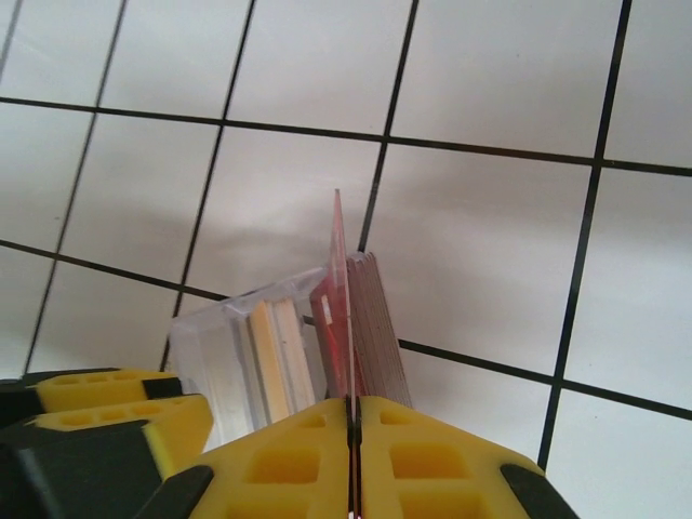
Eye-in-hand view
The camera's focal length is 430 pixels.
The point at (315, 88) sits 9.3 inches from the camera.
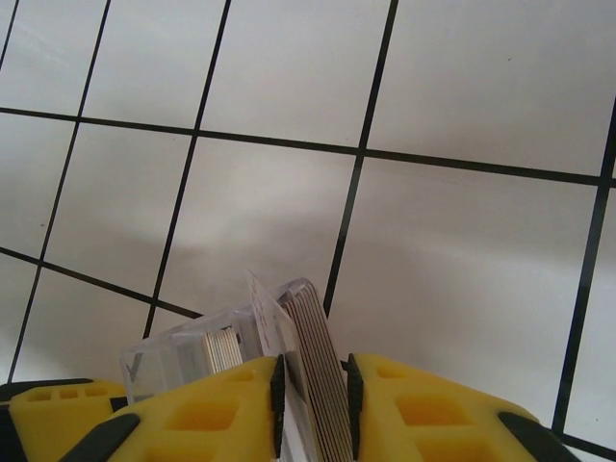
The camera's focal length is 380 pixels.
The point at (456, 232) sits 6.5 inches from the camera.
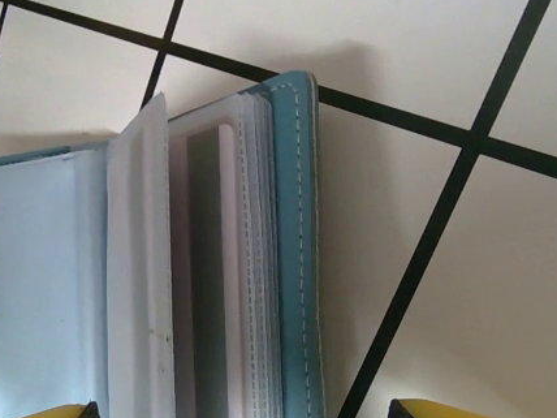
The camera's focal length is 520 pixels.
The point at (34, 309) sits 6.5 inches from the camera.
